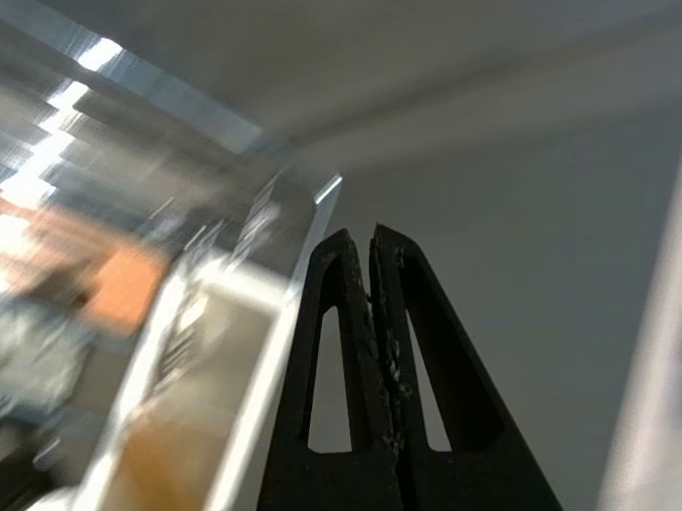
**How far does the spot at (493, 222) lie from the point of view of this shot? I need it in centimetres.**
Approximately 31.9 centimetres.

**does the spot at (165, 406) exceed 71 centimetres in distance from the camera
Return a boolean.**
false

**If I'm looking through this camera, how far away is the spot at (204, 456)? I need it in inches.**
Depth: 13.0 inches.

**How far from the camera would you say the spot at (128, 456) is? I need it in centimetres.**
Looks like 30.8 centimetres.

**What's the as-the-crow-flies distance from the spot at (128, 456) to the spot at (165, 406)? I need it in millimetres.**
Approximately 30 millimetres.

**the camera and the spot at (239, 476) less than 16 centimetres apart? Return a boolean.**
false

